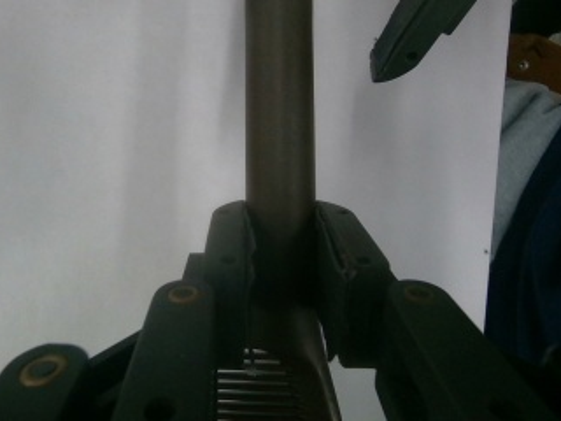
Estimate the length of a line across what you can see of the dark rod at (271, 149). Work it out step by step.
Actual span ≈ 1.4 cm
Edges: (248, 149), (312, 149)
Span in the image = 312 - 248 = 64 px
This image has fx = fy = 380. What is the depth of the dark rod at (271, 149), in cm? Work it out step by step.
Distance from the camera = focal length × actual span / span in the image = 380 × 1.4 / 64 = 8.3 cm
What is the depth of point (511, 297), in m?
0.259
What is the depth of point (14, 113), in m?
0.162
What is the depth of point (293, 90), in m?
0.083
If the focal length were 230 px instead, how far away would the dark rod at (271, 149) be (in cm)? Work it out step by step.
Distance from the camera = focal length × actual span / span in the image = 230 × 1.4 / 64 = 5.0 cm
